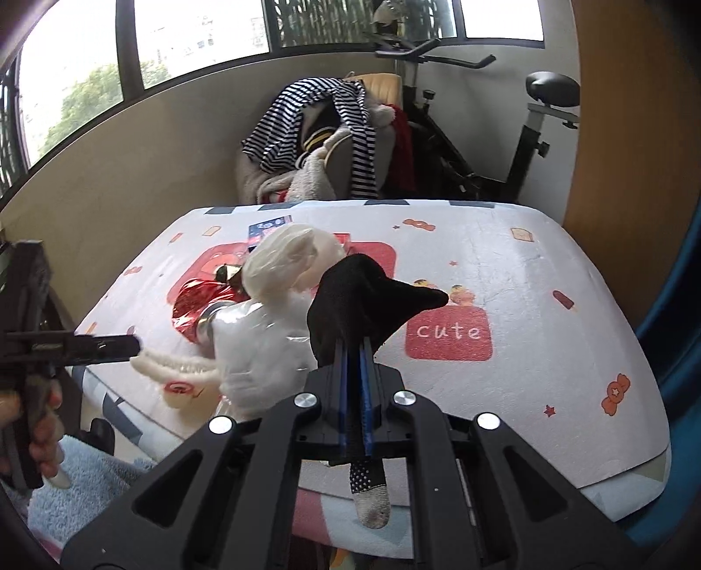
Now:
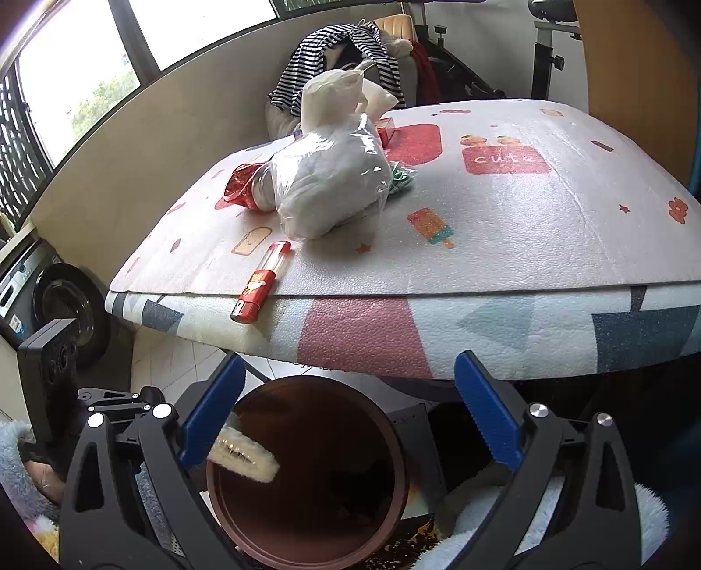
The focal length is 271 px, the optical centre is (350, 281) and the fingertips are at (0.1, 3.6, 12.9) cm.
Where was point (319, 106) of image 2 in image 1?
[261, 284]
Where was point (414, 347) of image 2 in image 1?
[320, 528]
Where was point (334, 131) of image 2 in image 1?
[273, 320]
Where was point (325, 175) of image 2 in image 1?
[260, 381]
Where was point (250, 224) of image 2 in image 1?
[196, 351]
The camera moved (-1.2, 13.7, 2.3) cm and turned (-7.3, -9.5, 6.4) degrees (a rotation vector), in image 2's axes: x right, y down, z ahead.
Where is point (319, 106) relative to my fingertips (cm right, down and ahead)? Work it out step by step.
In image 1: (261, 284)
Lens distortion: too large to triangulate
Estimated depth ~ 20.8 cm
Right of the camera ~ -2.9 cm
Down from the camera ~ -15.9 cm
Offset = (right, down, depth) - fingertips = (-2.9, -15.9, 20.8) - (0.1, 3.6, 12.9) = (-3.0, -19.5, 7.9) cm
Between the fingers? no
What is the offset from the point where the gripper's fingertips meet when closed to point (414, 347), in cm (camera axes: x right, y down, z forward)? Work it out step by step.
In image 1: (320, 528)
Lens distortion: too large to triangulate
Estimated depth ~ 14.3 cm
Right of the camera ~ 3.5 cm
Down from the camera ~ 3.7 cm
Offset = (right, down, depth) - fingertips = (3.5, 3.7, 14.3) - (0.1, 3.6, 12.9) = (3.4, 0.1, 1.4) cm
Between the fingers? maybe
